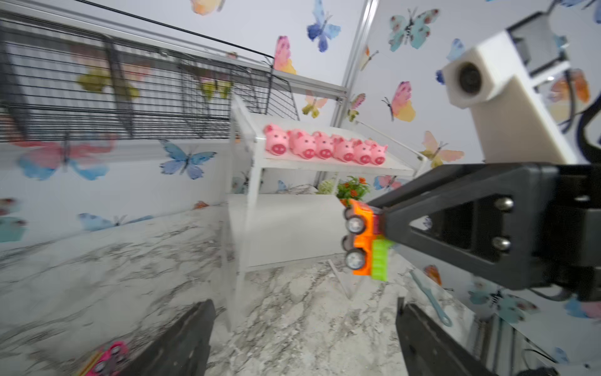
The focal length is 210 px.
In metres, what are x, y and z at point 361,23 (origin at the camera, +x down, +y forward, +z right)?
(-0.522, 0.698, 0.191)

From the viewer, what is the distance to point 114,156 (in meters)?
0.452

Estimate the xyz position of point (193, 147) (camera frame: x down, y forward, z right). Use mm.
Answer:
(-108, 555, -289)

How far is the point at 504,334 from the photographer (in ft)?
1.860

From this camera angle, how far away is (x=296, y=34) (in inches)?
23.21

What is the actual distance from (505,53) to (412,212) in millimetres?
92

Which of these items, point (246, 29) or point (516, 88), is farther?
point (246, 29)

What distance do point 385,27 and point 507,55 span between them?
0.722 m

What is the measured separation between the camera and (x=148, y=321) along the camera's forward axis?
372 millimetres

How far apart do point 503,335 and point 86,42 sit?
109.8 centimetres

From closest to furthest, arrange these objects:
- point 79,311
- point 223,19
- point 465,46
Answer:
1. point 79,311
2. point 223,19
3. point 465,46

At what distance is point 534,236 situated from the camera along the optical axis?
0.314 ft

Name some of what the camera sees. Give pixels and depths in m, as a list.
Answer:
- truck (363, 240): 0.121 m

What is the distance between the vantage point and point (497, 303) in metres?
0.611

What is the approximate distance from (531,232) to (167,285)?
53.7 centimetres

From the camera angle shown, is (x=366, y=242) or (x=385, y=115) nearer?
(x=366, y=242)

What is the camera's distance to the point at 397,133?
2.295 feet

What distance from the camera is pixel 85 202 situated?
457 millimetres
